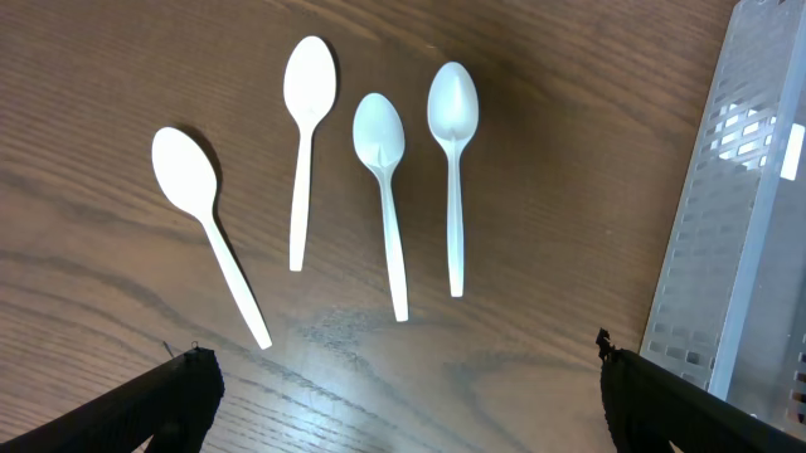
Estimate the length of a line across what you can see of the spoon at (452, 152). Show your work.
Actual span ≈ 16.8 cm
Edges: (452, 62), (452, 296)
Span in pixels = 296 − 62 = 234 px
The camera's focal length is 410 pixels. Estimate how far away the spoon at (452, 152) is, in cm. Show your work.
Distance = focal length × actual span / span in pixels = 410 × 16.8 / 234 = 29.4 cm
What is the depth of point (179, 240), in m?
0.290
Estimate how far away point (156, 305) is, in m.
0.285
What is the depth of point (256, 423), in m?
0.281
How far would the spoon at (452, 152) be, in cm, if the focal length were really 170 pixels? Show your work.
Distance = focal length × actual span / span in pixels = 170 × 16.8 / 234 = 12.2 cm
